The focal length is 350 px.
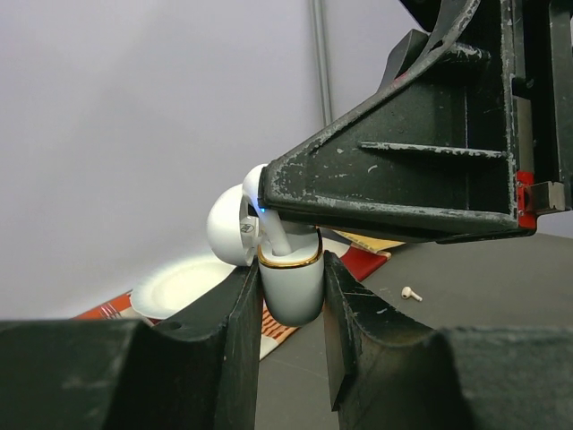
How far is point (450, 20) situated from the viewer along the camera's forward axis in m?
0.128

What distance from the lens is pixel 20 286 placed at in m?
0.581

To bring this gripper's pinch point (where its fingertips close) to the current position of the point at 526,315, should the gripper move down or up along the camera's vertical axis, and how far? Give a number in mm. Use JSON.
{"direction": "down", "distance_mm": 116}

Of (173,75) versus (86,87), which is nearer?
(86,87)

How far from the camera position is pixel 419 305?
0.520m

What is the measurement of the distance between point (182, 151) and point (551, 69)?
70.5 centimetres

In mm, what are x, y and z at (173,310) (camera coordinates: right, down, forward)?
(-186, 149, 549)

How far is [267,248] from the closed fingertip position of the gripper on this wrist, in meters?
0.033

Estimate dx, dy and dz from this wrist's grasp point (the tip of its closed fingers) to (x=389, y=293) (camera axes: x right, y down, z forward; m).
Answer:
(0.156, 0.104, 0.406)

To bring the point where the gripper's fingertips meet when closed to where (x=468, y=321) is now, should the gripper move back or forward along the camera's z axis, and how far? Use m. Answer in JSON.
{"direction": "forward", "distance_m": 0.322}

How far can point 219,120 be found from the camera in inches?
31.02

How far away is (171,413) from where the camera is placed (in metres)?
0.047

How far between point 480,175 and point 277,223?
0.236 feet

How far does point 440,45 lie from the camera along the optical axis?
123 mm

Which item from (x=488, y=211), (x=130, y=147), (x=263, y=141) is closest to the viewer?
(x=488, y=211)

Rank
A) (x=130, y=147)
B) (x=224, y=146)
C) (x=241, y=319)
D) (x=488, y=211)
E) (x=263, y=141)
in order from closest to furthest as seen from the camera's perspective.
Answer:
(x=241, y=319)
(x=488, y=211)
(x=130, y=147)
(x=224, y=146)
(x=263, y=141)

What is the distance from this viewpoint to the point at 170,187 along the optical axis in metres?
0.737

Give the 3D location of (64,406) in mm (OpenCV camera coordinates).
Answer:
(-19, 16, 29)

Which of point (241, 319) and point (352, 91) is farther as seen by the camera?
point (352, 91)

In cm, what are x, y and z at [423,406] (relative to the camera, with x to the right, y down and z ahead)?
(1.5, 2.1, 3.9)

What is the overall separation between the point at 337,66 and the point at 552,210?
913 millimetres

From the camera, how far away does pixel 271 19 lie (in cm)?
83.6

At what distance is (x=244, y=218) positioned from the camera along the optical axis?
0.409 feet

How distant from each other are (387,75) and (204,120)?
2.132 feet

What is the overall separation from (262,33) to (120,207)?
515mm

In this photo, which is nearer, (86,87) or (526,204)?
(526,204)

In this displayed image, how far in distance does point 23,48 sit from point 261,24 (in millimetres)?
486
